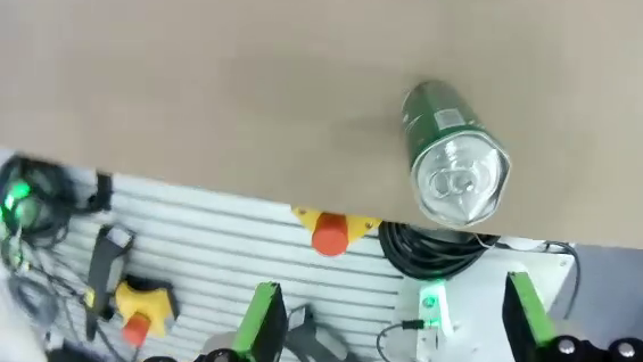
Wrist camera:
Quick check: width of the red stop button @ (329, 235)?
3.1 centimetres
Range to the red stop button @ (329, 235)?
36.8 centimetres
